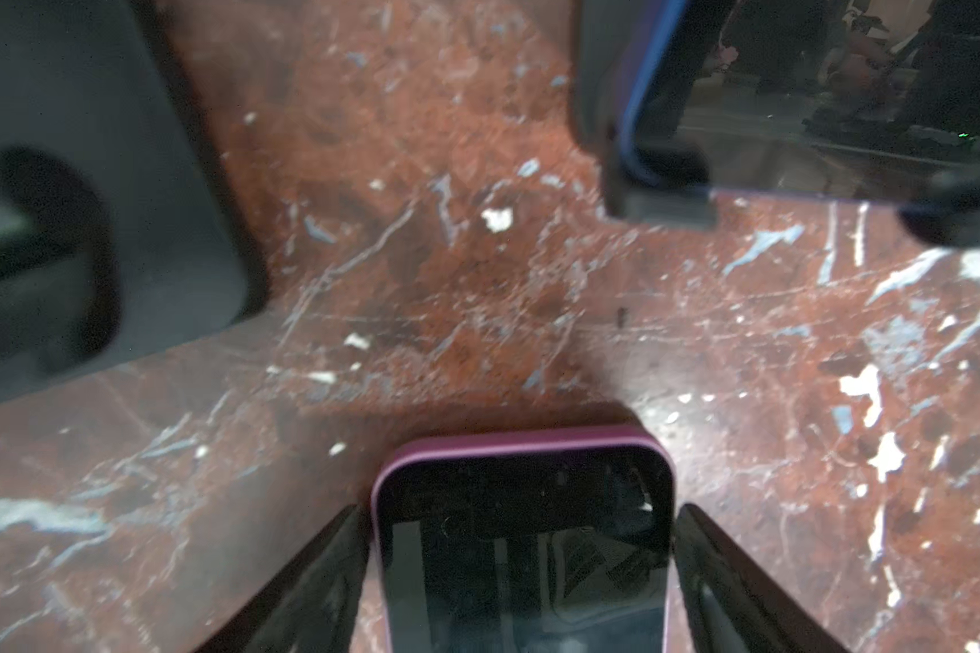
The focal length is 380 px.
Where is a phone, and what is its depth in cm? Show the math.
Location: (523, 523)
Opposite edges: (376, 538), (670, 538)
Span in the image = 670 − 376 = 294 px
Real span ≈ 6.9 cm
Distance = focal length × real span ÷ span in the image = 380 × 6.9 ÷ 294 = 8.9 cm
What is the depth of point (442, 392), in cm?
9.4
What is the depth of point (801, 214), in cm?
9.5
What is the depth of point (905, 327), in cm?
10.3
